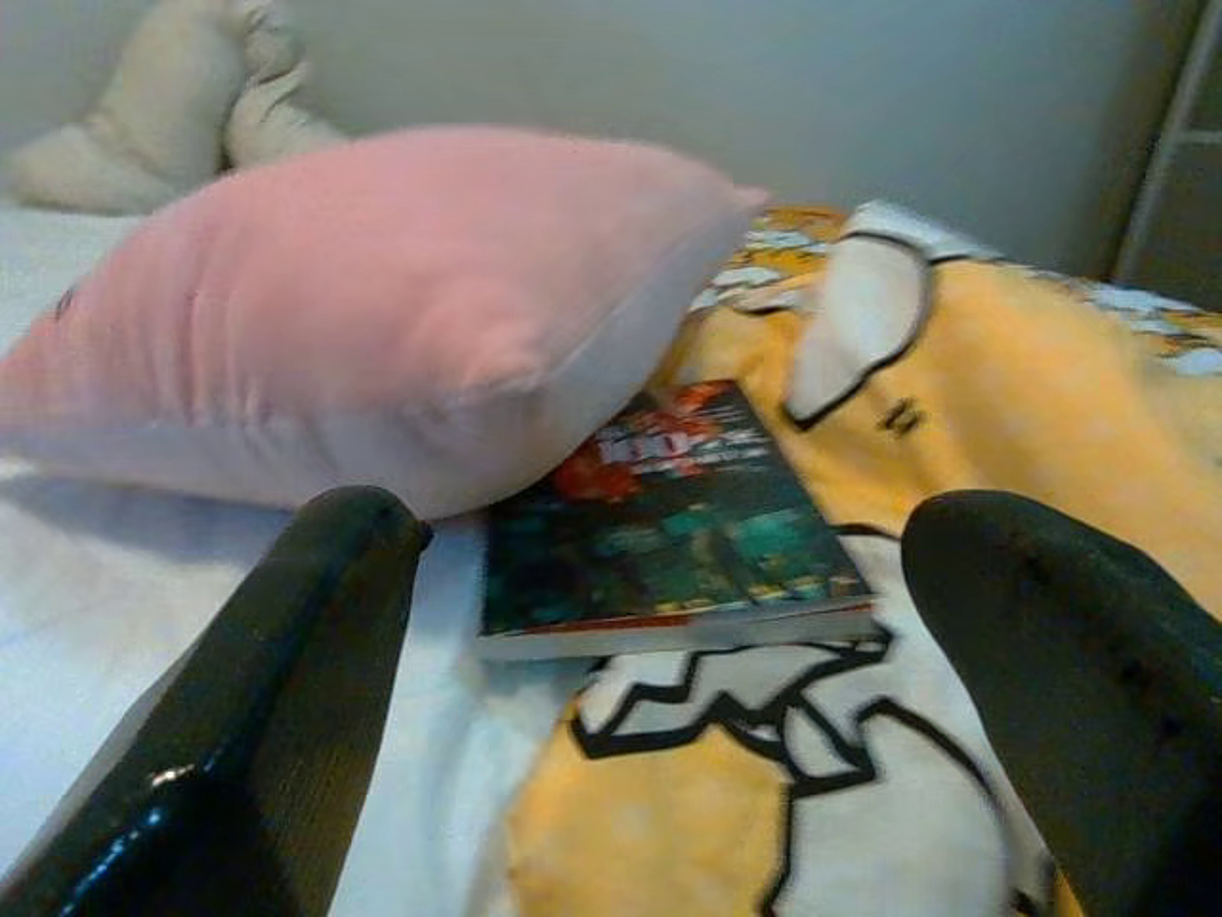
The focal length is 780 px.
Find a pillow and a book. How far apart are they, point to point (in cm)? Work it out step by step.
Pillow: at (413, 314), depth ~ 23.0 cm
Book: at (676, 535), depth ~ 30.8 cm
Gap across the image ~ 11.2 cm
Depth gap = 30.8 - 23.0 = 7.8 cm
Distance = sqrt(gap across the image**2 + depth gap**2) = sqrt(11.2**2 + 7.8**2) = 13.6 cm
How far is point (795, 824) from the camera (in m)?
0.230
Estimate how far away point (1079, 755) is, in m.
0.073
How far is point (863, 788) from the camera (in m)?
0.238
